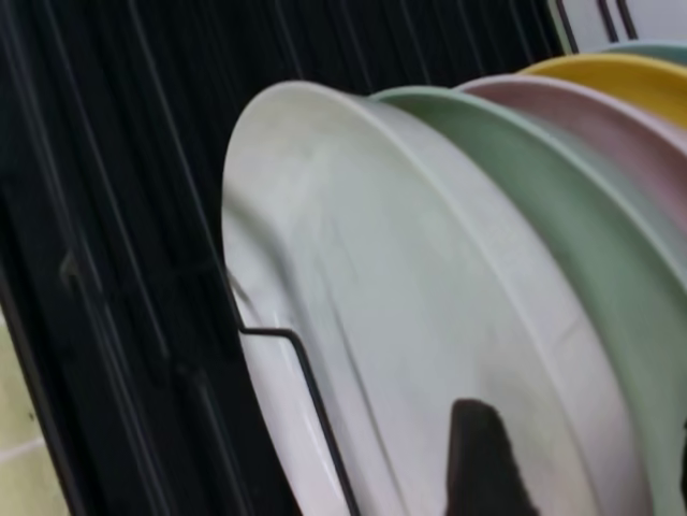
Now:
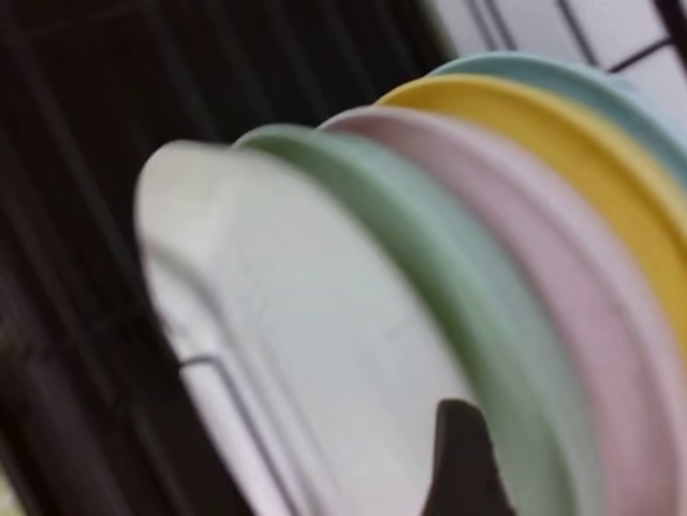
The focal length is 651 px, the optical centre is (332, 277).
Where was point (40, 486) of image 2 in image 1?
[75, 434]
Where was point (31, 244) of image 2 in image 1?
[106, 181]
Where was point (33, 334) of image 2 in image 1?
[94, 275]
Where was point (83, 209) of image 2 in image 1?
[164, 153]
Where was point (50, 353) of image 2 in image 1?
[108, 297]
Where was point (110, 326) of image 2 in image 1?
[172, 280]
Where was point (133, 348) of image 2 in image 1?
[192, 308]
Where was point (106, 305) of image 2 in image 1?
[172, 258]
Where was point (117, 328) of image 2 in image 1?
[179, 283]
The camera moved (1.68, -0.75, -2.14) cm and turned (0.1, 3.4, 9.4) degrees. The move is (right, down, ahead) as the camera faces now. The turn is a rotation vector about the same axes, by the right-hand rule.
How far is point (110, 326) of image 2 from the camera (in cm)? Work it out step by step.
Match in image 1: (172, 280)
Lens distortion: small
With the camera's turn undone = (172, 280) rotated by (-0.1, -3.4, -9.4) degrees = (133, 311)
Disparity in x = 133 − 110 = 23 px
Pixels from centre = 133 − 332 = -199 px
Depth = (focal length × move right − pixels from centre × move ahead) / disparity = (651 × 1.68 − (-199) × (-2.14)) / 23 = (1093.68 − 425.86) / 23 = 667.82 / 23 = 29.0 cm
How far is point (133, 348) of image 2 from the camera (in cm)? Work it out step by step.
Match in image 1: (192, 308)
Lens distortion: small
With the camera's turn undone = (192, 308) rotated by (-0.1, -3.4, -9.4) degrees = (158, 336)
Disparity in x = 158 − 133 = 25 px
Pixels from centre = 158 − 332 = -174 px
Depth = (focal length × move right − pixels from centre × move ahead) / disparity = (651 × 1.68 − (-174) × (-2.14)) / 25 = (1093.68 − 372.36) / 25 = 721.32 / 25 = 28.9 cm
